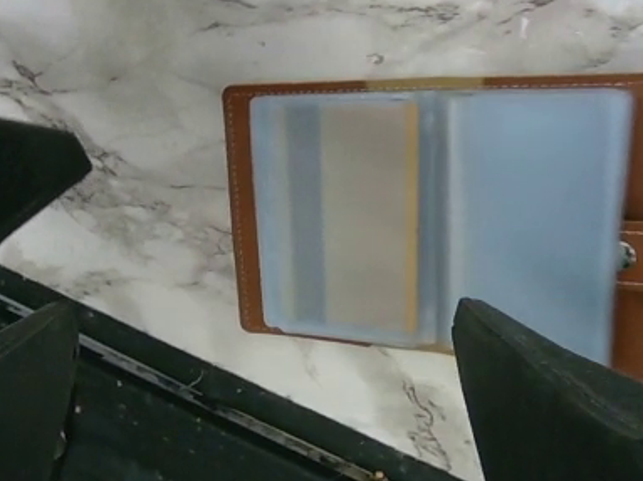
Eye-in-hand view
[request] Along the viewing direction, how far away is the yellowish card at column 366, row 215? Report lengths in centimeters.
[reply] Estimated at 24.2 centimeters.
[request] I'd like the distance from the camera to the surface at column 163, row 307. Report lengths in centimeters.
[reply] Approximately 30.1 centimeters.
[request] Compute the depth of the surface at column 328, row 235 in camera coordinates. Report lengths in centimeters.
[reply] Close to 24.9 centimeters.
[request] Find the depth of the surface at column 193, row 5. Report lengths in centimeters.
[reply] Depth: 25.5 centimeters.
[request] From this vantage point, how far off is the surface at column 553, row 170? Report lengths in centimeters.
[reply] Close to 20.5 centimeters.
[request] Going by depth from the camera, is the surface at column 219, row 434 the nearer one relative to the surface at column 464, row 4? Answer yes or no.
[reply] no
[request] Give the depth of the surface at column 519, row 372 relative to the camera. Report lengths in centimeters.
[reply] 10.4 centimeters, roughly.
